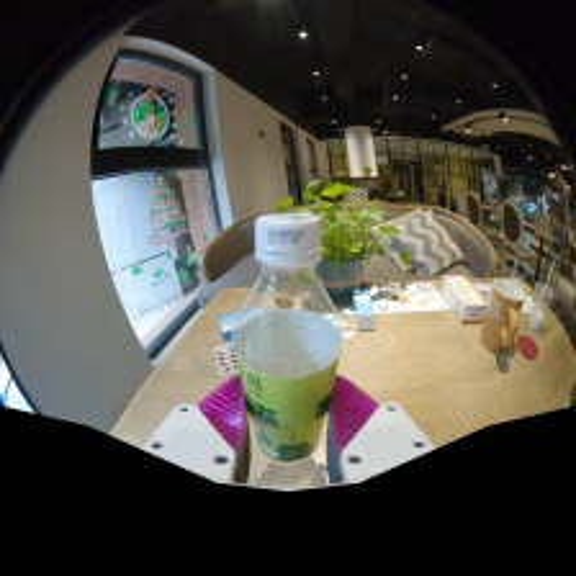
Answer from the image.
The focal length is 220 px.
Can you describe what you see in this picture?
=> A gripper with magenta pads holds a clear bottle with a green label over a wooden table in a café-like room, with a potted plant, a brown mug and small boxes on the table.
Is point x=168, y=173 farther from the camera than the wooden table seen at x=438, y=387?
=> yes
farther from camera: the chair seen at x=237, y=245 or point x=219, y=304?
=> the chair seen at x=237, y=245
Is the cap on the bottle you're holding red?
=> No, the bottle's cap is white.
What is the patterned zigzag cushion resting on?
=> The zigzag cushion is on the seat behind the table.
